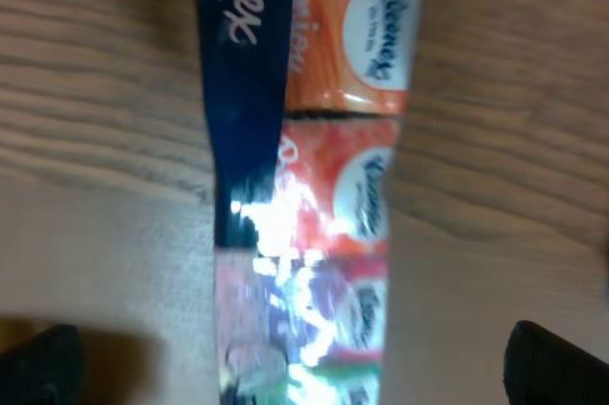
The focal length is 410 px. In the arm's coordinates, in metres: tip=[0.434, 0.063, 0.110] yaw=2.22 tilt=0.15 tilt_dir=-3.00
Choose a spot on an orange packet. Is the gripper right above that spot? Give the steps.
Orange packet: at (355, 15)
Spot straight below the gripper: (259, 245)
Offset right in the picture ≈ 0.030 m
Offset up in the picture ≈ 0.079 m
Picture right, in the arm's axes = (cos(yaw), sin(yaw)) = (cos(2.22), sin(2.22)) = (-0.605, 0.797)
Picture up, in the arm's axes = (-sin(yaw), cos(yaw)) = (-0.797, -0.605)
Move = offset right · picture right + offset up · picture up = 0.030 · (-0.605, 0.797) + 0.079 · (-0.797, -0.605) = (-0.081, -0.024) m
Target = tip + move = (0.434, 0.063) + (-0.081, -0.024) = (0.353, 0.039) m
Length of the move = √((-0.081)² + (-0.024)²) = 0.084 m
Lined up (within 0.02 m)? 0.084 ≥ 0.02, so no
